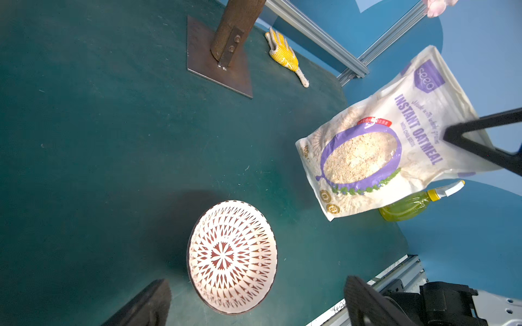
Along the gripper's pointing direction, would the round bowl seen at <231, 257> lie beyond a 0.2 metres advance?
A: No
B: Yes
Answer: A: No
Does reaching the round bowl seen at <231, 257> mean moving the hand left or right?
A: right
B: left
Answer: B: left
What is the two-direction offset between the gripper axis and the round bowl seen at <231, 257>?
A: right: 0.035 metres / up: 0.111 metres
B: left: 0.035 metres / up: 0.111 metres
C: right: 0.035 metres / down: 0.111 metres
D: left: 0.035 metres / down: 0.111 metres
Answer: D: left: 0.035 metres / down: 0.111 metres
